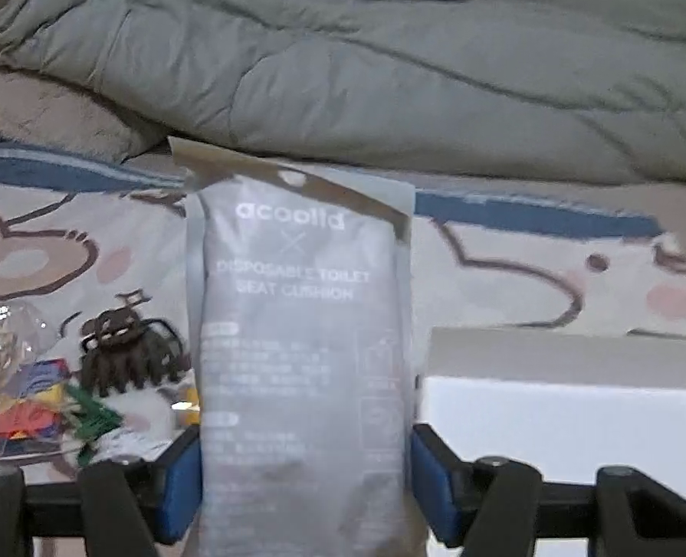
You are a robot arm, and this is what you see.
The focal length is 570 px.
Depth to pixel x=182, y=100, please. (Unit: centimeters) Roughly 70.0 centimeters from the viewpoint.
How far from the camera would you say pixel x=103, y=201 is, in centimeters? It's roughly 60.6 centimeters from the lens.
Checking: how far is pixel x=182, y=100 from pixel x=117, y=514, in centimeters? My estimate is 70.5 centimeters.
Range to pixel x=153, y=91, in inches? Depth: 27.1 inches.
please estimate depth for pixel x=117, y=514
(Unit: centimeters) Approximately 7.2 centimeters.
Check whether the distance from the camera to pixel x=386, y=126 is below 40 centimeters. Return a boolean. False
